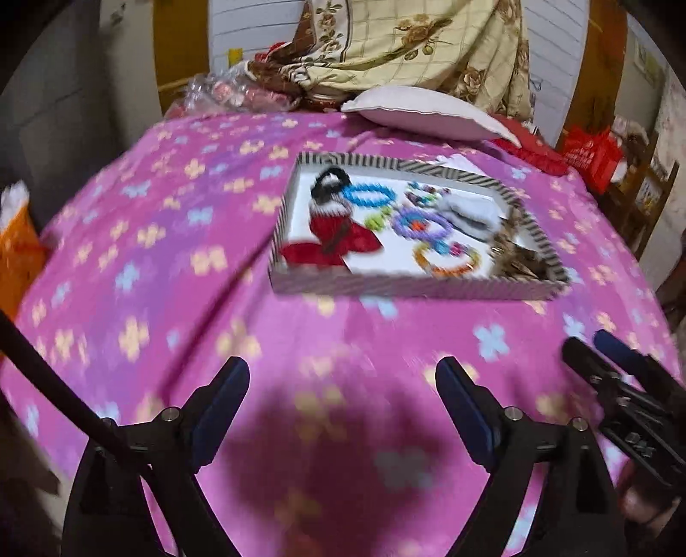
the spot at <524, 244> or the spot at <534, 166> in front = spot at <524, 244>
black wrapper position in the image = Not visible.
striped tray (x, y) = <411, 288>
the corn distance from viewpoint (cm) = Not visible.
red bow (x, y) = <332, 244>
